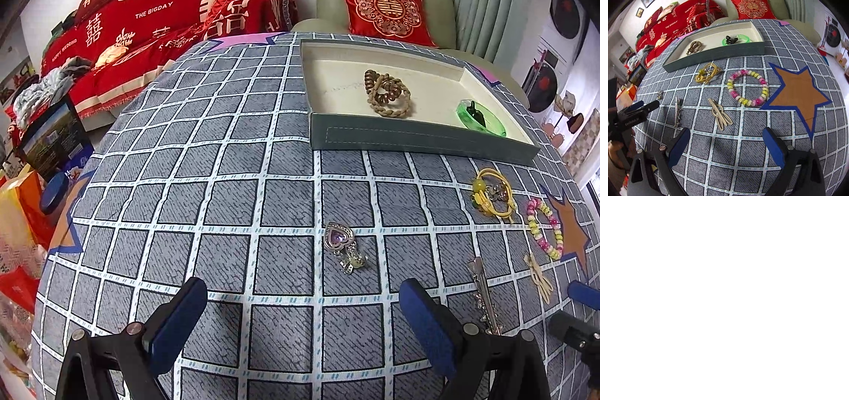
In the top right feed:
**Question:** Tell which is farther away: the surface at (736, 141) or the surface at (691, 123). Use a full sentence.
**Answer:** Comparing how far the surface at (736, 141) and the surface at (691, 123) are from the camera, the farther is the surface at (691, 123).

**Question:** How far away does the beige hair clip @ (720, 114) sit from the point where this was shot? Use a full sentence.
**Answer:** Measured from the camera, the beige hair clip @ (720, 114) is 13.9 centimetres away.

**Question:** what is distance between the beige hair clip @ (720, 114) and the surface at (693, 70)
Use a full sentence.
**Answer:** Measured in 3D, the distance from the beige hair clip @ (720, 114) to the surface at (693, 70) is 14.0 centimetres.

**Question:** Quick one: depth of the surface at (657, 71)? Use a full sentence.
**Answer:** The range from the camera to the surface at (657, 71) is 29.8 centimetres.

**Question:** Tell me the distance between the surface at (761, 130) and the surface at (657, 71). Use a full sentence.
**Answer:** Taking depth into account, the surface at (761, 130) and the surface at (657, 71) are 42.1 centimetres apart.

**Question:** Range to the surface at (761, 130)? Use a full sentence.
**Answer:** Seen from the camera, the surface at (761, 130) lies at a depth of 11.5 centimetres.

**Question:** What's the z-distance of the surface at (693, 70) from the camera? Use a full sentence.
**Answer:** The camera is separated from the surface at (693, 70) by 21.0 centimetres.

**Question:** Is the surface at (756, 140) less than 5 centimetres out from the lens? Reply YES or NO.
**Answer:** NO.

